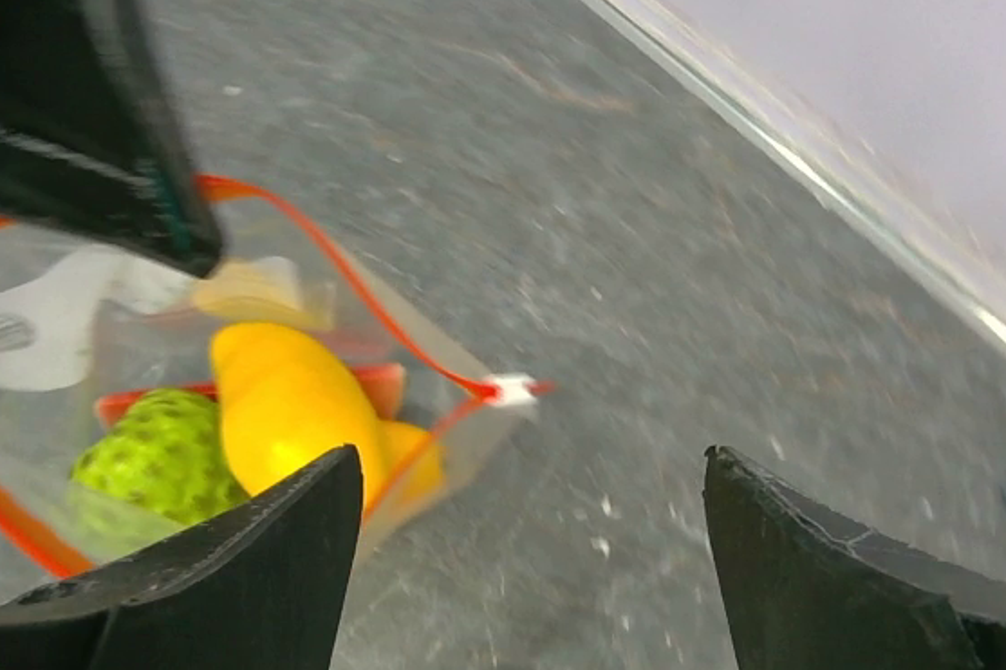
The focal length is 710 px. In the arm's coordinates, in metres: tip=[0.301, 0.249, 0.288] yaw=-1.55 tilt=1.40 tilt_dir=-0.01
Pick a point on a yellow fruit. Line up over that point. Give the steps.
Yellow fruit: pixel (293, 401)
Going straight down, the gripper lands at: (459, 649)
Error right in the picture ≈ -0.080 m
Error up in the picture ≈ 0.077 m
Picture right, in the arm's axes = (cos(yaw), sin(yaw)) = (cos(-1.55), sin(-1.55)) = (0.021, -1.000)
Picture up, in the arm's axes = (-sin(yaw), cos(yaw)) = (1.000, 0.021)
Move = error right × picture right + error up × picture up = -0.080 × (0.021, -1.000) + 0.077 × (1.000, 0.021) = (0.075, 0.082) m
Target = tip + move = (0.301, 0.249) + (0.075, 0.082) = (0.376, 0.331) m
Length of the move = √(0.075² + 0.082²) = 0.111 m
Lined up before the move (within 0.02 m)? 0.111 ≥ 0.02, so no
